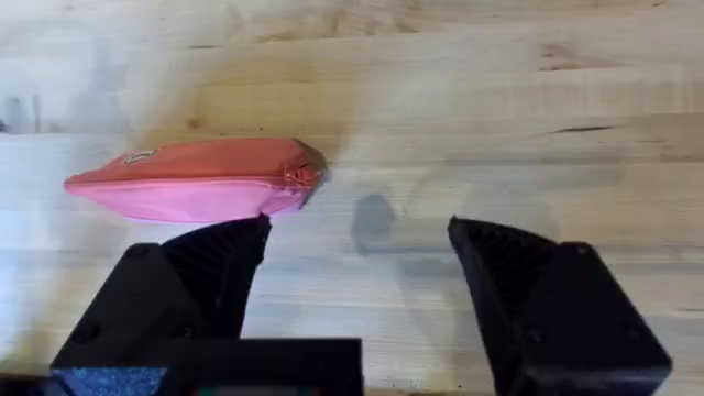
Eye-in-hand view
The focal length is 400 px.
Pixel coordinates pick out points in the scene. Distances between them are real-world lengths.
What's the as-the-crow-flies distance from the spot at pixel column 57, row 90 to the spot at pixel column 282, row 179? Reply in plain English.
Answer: Best guess: 0.328 meters.
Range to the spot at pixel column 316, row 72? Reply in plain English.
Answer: Estimated at 0.430 meters.
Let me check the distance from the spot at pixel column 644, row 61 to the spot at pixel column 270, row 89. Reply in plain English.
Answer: That's roughly 0.374 meters.
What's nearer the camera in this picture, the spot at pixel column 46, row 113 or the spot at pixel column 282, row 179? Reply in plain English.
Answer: the spot at pixel column 282, row 179
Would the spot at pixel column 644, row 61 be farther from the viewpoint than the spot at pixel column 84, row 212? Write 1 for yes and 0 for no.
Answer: 0
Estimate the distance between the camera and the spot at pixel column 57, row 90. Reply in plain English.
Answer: That's 0.475 meters.
